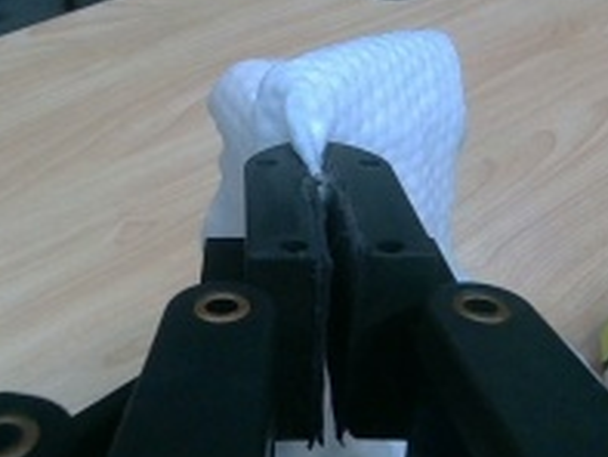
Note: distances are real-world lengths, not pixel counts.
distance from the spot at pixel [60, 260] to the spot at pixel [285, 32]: 21 cm
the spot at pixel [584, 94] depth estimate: 39 cm
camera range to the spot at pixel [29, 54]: 40 cm
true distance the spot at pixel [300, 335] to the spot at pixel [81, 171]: 29 cm
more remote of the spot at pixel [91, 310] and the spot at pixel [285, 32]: The spot at pixel [285, 32]
